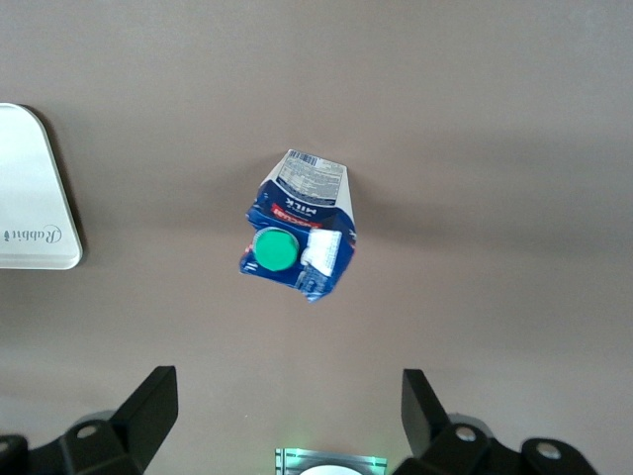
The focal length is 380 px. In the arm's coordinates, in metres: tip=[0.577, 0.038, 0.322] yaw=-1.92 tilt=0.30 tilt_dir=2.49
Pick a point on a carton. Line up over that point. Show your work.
Carton: pixel (302, 237)
Going straight down, the gripper lands at: (318, 250)
Offset right in the image ~ -0.013 m
Offset up in the image ~ 0.009 m
Image right, in the arm's axes = (cos(yaw), sin(yaw)) = (cos(-1.92), sin(-1.92)) = (-0.342, -0.940)
Image up, in the arm's axes = (-sin(yaw), cos(yaw)) = (0.940, -0.342)
Move = offset right * image right + offset up * image up = -0.013 * (-0.342, -0.940) + 0.009 * (0.940, -0.342) = (0.013, 0.009) m
New position = tip + move = (0.577, 0.038) + (0.013, 0.009) = (0.590, 0.047) m
Distance to move = sqrt(0.013**2 + 0.009**2) = 0.016 m
Lined up to begin with (within 0.02 m)? 0.016 < 0.02, so yes
